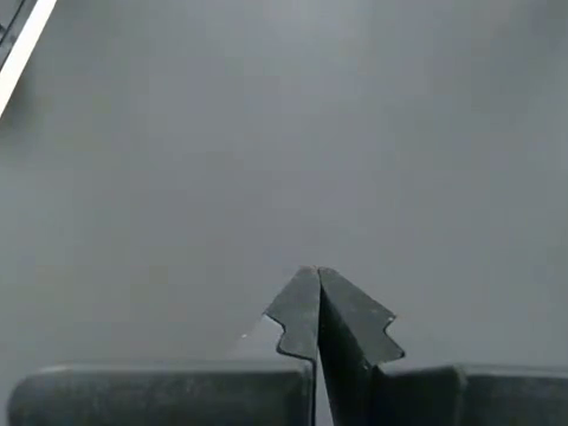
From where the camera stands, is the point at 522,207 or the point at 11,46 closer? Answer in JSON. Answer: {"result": "point at 522,207"}
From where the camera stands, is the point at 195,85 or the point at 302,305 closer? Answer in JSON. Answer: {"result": "point at 302,305"}
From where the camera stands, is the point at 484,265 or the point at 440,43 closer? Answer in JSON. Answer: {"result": "point at 484,265"}
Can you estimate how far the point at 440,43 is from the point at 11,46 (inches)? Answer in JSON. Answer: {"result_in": 13.1}
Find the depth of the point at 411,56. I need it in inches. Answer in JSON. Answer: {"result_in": 11.2}
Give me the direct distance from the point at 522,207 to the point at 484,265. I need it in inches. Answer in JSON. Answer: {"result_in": 1.8}
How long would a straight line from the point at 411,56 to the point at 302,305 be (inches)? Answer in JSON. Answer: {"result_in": 10.3}
